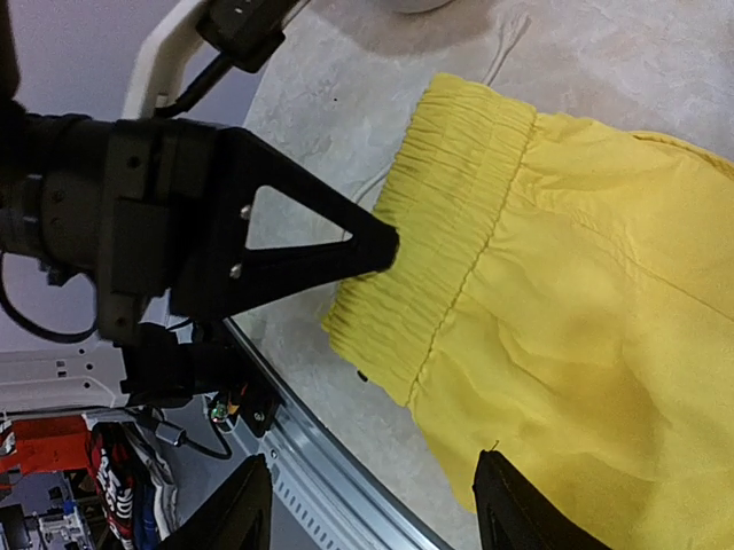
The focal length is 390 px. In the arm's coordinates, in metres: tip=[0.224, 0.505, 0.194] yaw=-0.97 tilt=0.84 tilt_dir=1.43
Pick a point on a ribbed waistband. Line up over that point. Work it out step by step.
Ribbed waistband: at (457, 160)
Going straight down, the gripper lands at: (550, 369)
Offset right in the image ≈ -0.002 m
Offset up in the image ≈ 0.101 m
Image right, in the arm's axes = (cos(yaw), sin(yaw)) = (cos(-0.97), sin(-0.97)) = (0.565, -0.825)
Image up, in the arm's axes = (-sin(yaw), cos(yaw)) = (0.825, 0.565)
Move = offset right × image right + offset up × image up = -0.002 × (0.565, -0.825) + 0.101 × (0.825, 0.565) = (0.082, 0.059) m
Goal = tip + move = (0.224, 0.505) + (0.082, 0.059) = (0.306, 0.564) m
Length of the move = √(0.082² + 0.059²) = 0.101 m
Lined up already (within 0.02 m)? 0.101 ≥ 0.02, so no
